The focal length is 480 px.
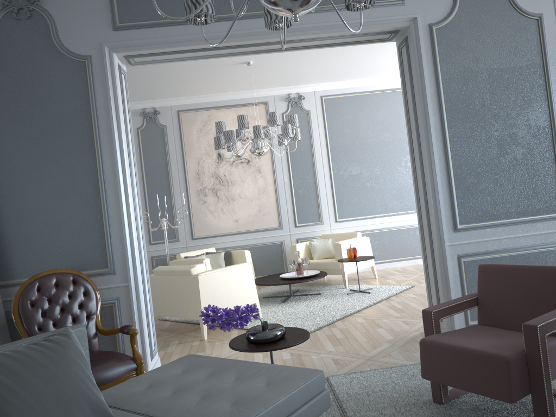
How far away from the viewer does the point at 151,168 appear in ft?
22.2

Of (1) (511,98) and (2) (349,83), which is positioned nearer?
(1) (511,98)

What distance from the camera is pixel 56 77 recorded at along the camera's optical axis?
314 cm

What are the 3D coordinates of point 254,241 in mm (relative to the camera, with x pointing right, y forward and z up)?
(-335, 6834, -586)

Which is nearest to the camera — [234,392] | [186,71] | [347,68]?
[234,392]

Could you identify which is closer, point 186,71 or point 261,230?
point 186,71

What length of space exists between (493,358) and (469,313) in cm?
143

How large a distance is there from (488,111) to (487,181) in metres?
0.49

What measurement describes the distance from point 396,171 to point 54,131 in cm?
500

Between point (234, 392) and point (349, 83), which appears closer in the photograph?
point (234, 392)

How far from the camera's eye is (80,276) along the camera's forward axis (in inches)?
118

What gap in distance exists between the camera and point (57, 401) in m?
1.57

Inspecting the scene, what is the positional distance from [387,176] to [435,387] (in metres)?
4.89

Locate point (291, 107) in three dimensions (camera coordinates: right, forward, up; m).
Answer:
(0.19, 6.91, 1.33)

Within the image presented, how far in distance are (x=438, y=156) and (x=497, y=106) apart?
54 cm

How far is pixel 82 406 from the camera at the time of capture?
1.62 m

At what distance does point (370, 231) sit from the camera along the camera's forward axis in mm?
6930

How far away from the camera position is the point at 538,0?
3.37 meters

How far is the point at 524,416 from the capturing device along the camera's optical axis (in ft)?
6.93

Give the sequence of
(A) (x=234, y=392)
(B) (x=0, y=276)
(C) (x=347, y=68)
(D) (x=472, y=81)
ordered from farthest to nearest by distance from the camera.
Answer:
(C) (x=347, y=68) > (D) (x=472, y=81) > (B) (x=0, y=276) > (A) (x=234, y=392)

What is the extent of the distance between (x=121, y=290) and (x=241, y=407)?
172 cm

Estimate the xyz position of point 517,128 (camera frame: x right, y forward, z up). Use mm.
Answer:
(1659, 3340, 497)

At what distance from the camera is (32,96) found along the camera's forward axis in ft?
10.3
